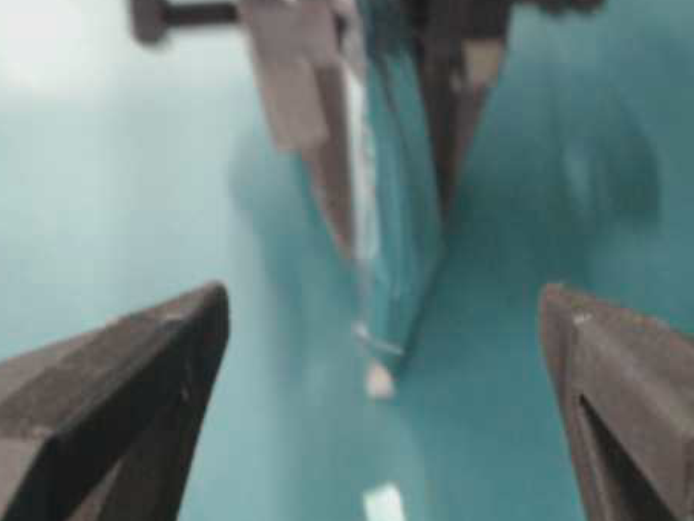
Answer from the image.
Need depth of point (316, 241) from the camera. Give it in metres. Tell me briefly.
Point (316, 241) has a depth from the camera of 0.387 m.

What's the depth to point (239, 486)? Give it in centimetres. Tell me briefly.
Looking through the camera, point (239, 486) is about 35.5 cm away.

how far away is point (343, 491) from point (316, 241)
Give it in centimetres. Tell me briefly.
The distance from point (316, 241) to point (343, 491) is 9.6 cm.

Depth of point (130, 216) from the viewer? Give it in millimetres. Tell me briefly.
The estimated depth of point (130, 216) from the camera is 390 mm.

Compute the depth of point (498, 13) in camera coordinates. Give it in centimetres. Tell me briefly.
Along the camera's viewing axis, point (498, 13) is 31.6 cm out.

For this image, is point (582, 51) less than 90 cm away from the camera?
Yep.

